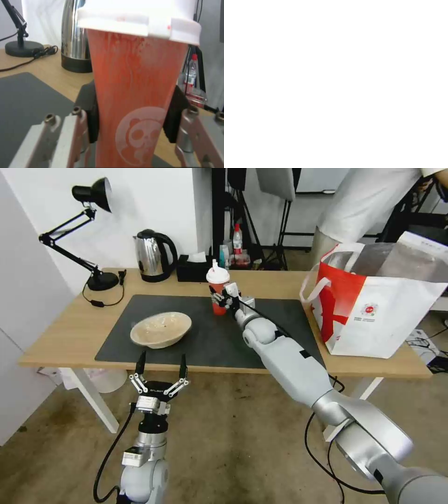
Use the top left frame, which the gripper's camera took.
depth reading for pixel (205, 79) (meters) = 2.16
extra depth of pixel (209, 49) over pixel (188, 121) (meters) = 1.95
pixel (222, 65) z distance from camera (meters) = 1.97
camera-nearest of pixel (7, 145) and pixel (43, 57) = pixel (7, 145)
estimated depth of pixel (212, 61) (meters) = 2.04
estimated 3D distance, pixel (205, 79) to pixel (7, 145) (meters) = 2.67
Euclidean distance pixel (222, 65) to pixel (212, 61) (meters) = 0.15
